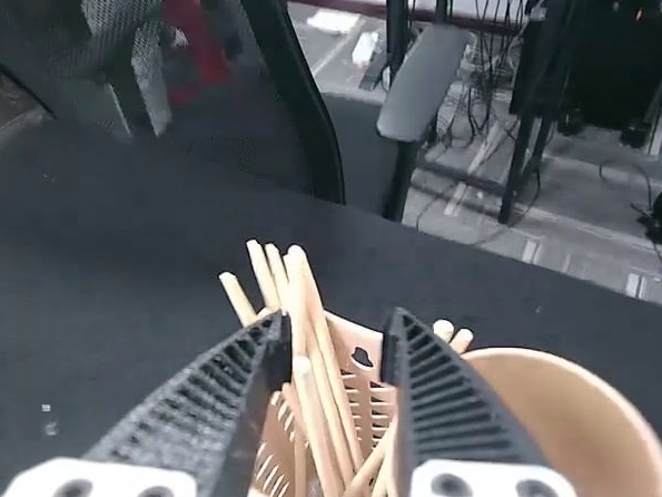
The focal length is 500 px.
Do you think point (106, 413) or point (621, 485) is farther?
point (106, 413)

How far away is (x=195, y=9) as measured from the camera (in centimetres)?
36.6

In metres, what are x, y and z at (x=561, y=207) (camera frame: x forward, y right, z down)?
(1.339, 0.604, -0.107)

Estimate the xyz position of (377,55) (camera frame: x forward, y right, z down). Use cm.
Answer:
(195.6, 18.2, -75.2)

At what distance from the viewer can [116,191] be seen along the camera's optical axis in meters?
0.504

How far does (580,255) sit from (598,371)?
1004 millimetres

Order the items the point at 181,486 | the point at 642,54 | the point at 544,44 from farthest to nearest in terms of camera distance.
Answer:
the point at 642,54 → the point at 544,44 → the point at 181,486

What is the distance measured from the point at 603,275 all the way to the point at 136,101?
3.646ft

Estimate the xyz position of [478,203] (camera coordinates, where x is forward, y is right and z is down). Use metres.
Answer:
(1.379, 0.402, -0.123)

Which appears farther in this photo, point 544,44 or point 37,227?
point 544,44

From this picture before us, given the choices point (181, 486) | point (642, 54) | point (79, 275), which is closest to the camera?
point (181, 486)

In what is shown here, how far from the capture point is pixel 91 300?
1.396ft

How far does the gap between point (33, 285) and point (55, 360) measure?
8.6 centimetres

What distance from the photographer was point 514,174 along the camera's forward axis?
1.255m

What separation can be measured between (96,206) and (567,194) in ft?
4.043

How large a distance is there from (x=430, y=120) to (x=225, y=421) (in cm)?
60.6

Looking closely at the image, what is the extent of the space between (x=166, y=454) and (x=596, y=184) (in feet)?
4.925

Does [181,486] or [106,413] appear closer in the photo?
[181,486]

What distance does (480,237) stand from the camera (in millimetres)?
1310

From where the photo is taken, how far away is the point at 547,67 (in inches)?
45.07

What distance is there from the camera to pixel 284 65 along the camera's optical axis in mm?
396

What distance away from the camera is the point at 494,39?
1693mm

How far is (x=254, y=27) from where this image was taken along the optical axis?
1.194 ft
